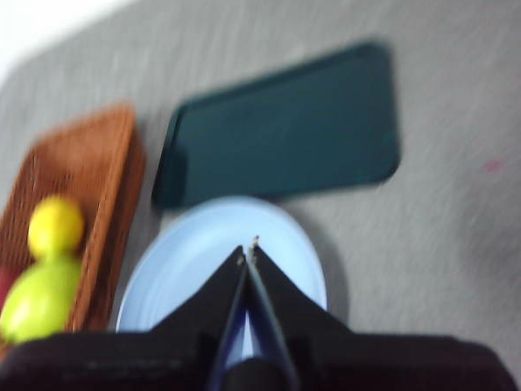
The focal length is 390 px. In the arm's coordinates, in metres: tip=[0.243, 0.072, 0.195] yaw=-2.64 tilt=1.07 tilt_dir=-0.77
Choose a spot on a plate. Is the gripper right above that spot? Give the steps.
Plate: pixel (198, 251)
Where the gripper would land: (386, 375)
Offset right in the image ≈ -0.152 m
Offset up in the image ≈ 0.119 m
Image right, in the arm's axes = (cos(yaw), sin(yaw)) = (cos(-2.64), sin(-2.64)) = (-0.877, -0.481)
Image up, in the arm's axes = (-sin(yaw), cos(yaw)) = (0.481, -0.877)
Move = offset right · image right + offset up · image up = -0.152 · (-0.877, -0.481) + 0.119 · (0.481, -0.877) = (0.191, -0.031) m
Goal = tip + move = (0.243, 0.072) + (0.191, -0.031) = (0.434, 0.041) m
Length of the move = √(0.191² + (-0.031)²) = 0.193 m
Lined up (within 0.02 m)? 0.193 ≥ 0.02, so no
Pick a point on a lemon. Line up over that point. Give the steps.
Lemon: pixel (55, 224)
Where the gripper would land: (386, 375)
Offset right in the image ≈ -0.318 m
Offset up in the image ≈ 0.169 m
Image right, in the arm's axes = (cos(yaw), sin(yaw)) = (cos(-2.64), sin(-2.64)) = (-0.877, -0.481)
Image up, in the arm's axes = (-sin(yaw), cos(yaw)) = (0.481, -0.877)
Move = offset right · image right + offset up · image up = -0.318 · (-0.877, -0.481) + 0.169 · (0.481, -0.877) = (0.360, 0.005) m
Goal = tip + move = (0.243, 0.072) + (0.360, 0.005) = (0.603, 0.077) m
Length of the move = √(0.360² + 0.005²) = 0.360 m
Already lined up (within 0.02 m)? 0.360 ≥ 0.02, so no
